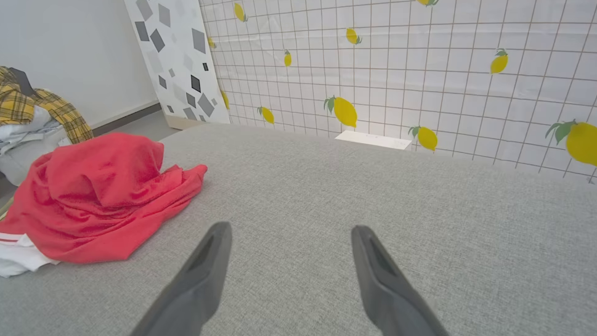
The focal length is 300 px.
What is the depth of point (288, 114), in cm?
112.0
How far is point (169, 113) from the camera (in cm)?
165.5
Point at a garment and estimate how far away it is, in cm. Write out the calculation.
Pixel: (95, 200)
Edges: (82, 142), (100, 261)
Size in the image = √((100 - 82)² + (261 - 142)²) = 120 px
True size ≈ 11.8 cm
Depth = focal length × true size / size in the image = 300 × 11.8 / 120 = 29.5 cm
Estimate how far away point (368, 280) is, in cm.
8.8
